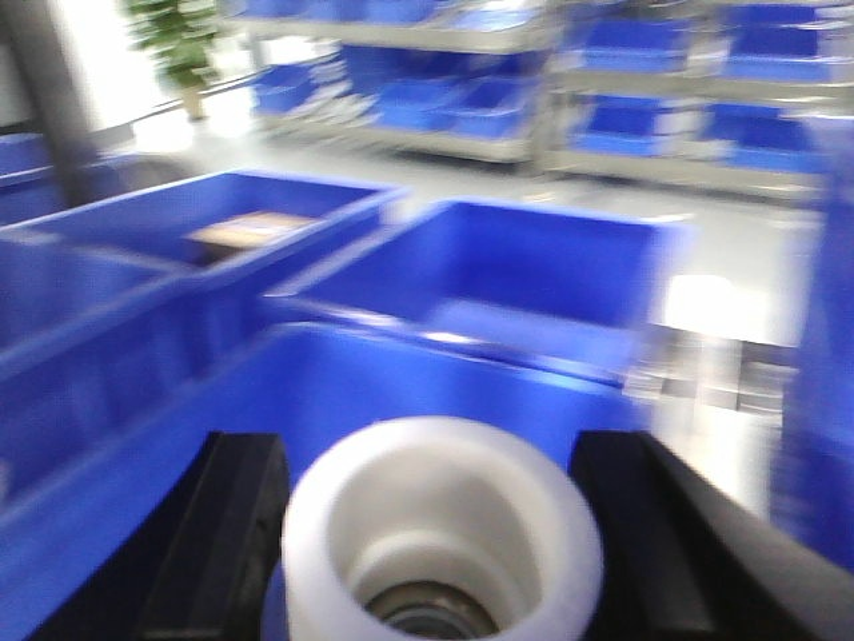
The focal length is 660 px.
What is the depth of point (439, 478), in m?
0.113
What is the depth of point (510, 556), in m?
0.109
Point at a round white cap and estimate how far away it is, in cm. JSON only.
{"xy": [439, 521], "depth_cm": 11.3}
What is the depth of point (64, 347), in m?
0.560
